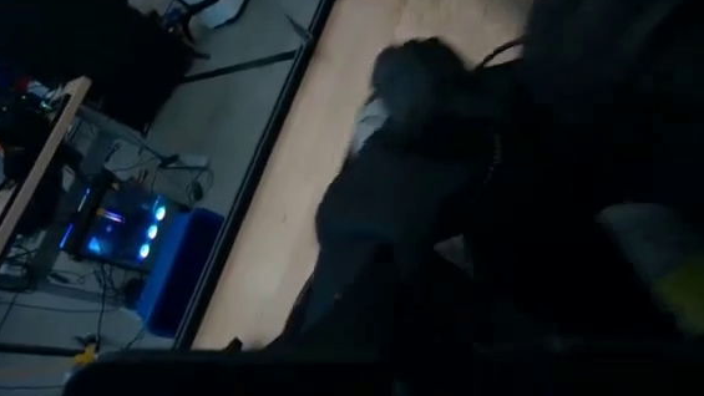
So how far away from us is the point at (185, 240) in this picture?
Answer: Along the camera's viewing axis, the point at (185, 240) is 4.7 feet out.
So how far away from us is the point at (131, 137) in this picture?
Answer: Along the camera's viewing axis, the point at (131, 137) is 9.5 feet out.
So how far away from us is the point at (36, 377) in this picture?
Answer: Along the camera's viewing axis, the point at (36, 377) is 8.3 feet out.
